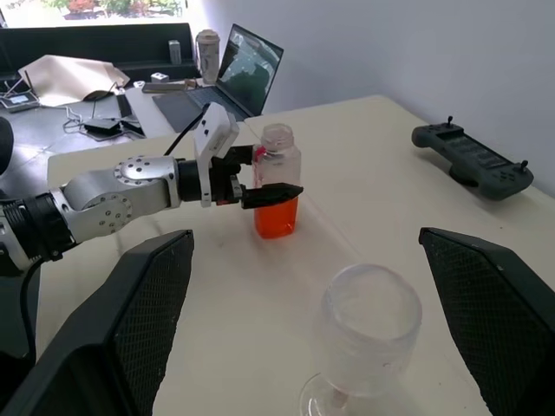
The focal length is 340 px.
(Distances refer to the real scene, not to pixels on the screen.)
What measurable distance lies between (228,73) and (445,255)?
1199 millimetres

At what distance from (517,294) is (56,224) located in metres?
0.37

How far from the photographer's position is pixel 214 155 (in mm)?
378

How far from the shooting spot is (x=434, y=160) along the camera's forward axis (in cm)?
66.0

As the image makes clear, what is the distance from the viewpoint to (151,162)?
1.254 feet

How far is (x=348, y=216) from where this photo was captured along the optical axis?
52.7 centimetres

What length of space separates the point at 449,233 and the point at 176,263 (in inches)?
2.89

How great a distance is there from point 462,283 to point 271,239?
15.89 inches

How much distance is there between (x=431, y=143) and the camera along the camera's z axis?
62.4 centimetres

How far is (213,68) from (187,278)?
1.24 m

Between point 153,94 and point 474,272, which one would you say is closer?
point 474,272

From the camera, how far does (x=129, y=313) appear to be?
0.06 metres

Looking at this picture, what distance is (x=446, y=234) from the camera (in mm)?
92

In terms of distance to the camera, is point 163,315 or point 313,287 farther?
point 313,287

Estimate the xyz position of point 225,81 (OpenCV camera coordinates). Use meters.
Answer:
(-0.175, -0.438, 1.186)

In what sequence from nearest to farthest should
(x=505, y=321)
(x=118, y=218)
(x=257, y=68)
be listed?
(x=505, y=321), (x=118, y=218), (x=257, y=68)

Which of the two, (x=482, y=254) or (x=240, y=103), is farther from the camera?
(x=240, y=103)

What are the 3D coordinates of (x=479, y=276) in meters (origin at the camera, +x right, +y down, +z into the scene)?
(0.045, 0.015, 0.075)

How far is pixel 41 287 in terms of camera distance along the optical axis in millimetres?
391

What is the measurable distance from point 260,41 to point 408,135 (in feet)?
1.89

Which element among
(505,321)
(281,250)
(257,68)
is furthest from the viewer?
(257,68)

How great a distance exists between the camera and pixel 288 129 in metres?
0.41

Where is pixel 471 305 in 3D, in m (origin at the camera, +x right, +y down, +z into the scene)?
(0.045, 0.023, 0.079)
